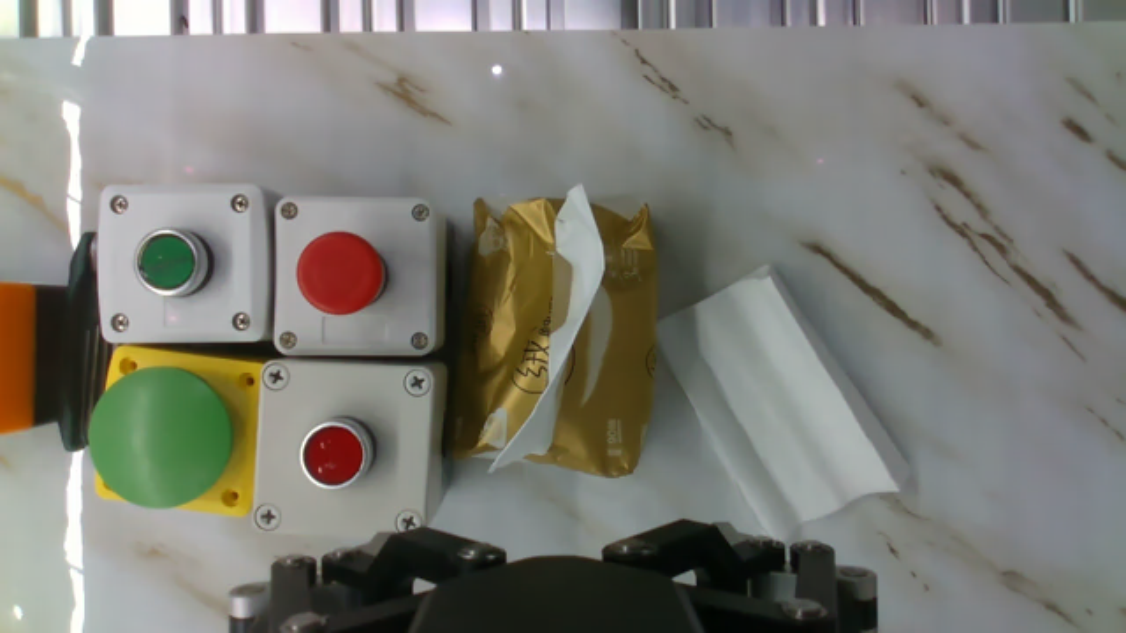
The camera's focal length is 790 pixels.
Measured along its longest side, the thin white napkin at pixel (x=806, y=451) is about 12.9cm.
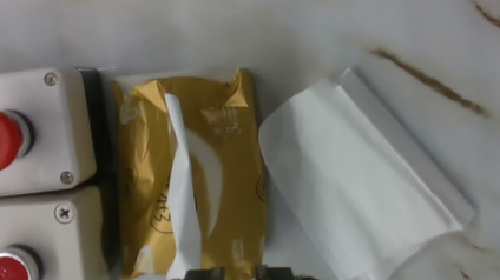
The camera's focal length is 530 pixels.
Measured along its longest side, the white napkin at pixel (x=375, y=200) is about 13.5cm.
